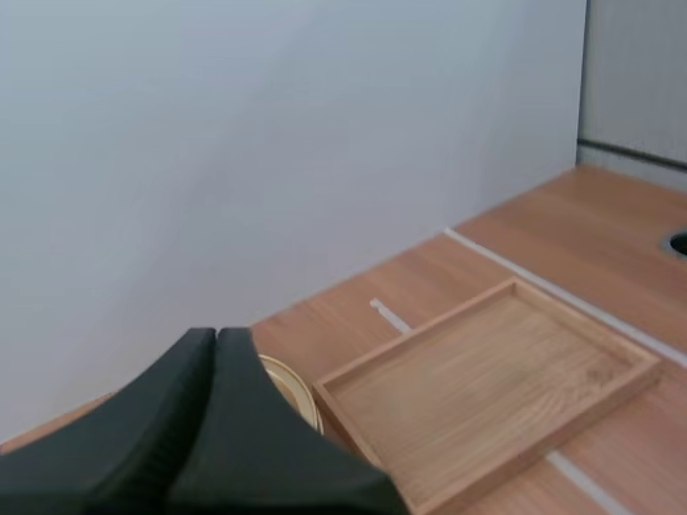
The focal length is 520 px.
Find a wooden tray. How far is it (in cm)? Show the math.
Position in the image: (453, 407)
Edges: (445, 315), (538, 458)
Size in pixels = √((538 − 445)² + (458 − 315)²) = 171 px
True size ≈ 16.4 cm
Depth = focal length × true size ÷ size in pixels = 520 × 16.4 ÷ 171 = 49.9 cm
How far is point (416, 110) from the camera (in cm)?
61.0
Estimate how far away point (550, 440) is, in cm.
40.6
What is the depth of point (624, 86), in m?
0.690
